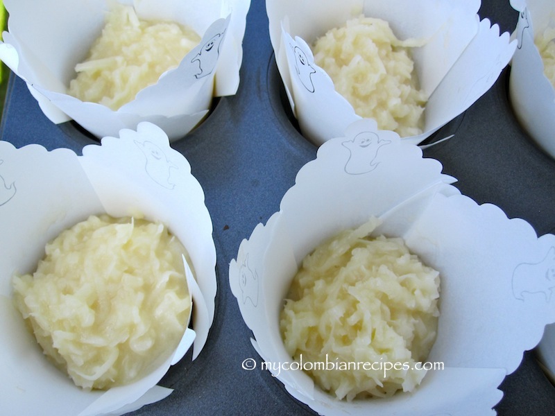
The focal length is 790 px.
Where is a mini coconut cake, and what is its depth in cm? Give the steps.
Location: (362, 315)
Edges: (358, 397), (368, 222)
Size in the image = sqrt((368 - 358)**2 + (397 - 222)**2) = 175 px
Actual size ~ 5.3 cm
Distance from the camera = focal length * actual size / size in the image = 790 * 5.3 / 175 = 23.9 cm
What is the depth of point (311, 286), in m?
0.25
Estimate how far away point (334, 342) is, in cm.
23.2
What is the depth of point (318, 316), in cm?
23.8
